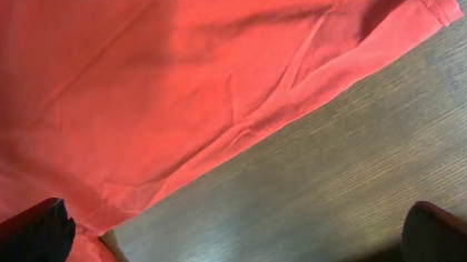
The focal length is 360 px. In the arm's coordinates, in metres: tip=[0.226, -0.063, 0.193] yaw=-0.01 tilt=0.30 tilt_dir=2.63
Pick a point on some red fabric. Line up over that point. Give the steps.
Red fabric: at (127, 24)
Going straight down, the gripper lands at: (306, 61)
Error right in the image ≈ -0.154 m
Error up in the image ≈ 0.023 m
Image right, in the arm's axes = (cos(yaw), sin(yaw)) = (cos(-0.01), sin(-0.01)) = (1.000, -0.010)
Image up, in the arm's axes = (-sin(yaw), cos(yaw)) = (0.010, 1.000)
Move = error right × image right + error up × image up = -0.154 × (1.000, -0.010) + 0.023 × (0.010, 1.000) = (-0.154, 0.025) m
Target = tip + move = (0.226, -0.063) + (-0.154, 0.025) = (0.072, -0.038) m
Length of the move = √((-0.154)² + 0.025²) = 0.156 m
Lined up to begin with (within 0.02 m)? 0.156 ≥ 0.02, so no
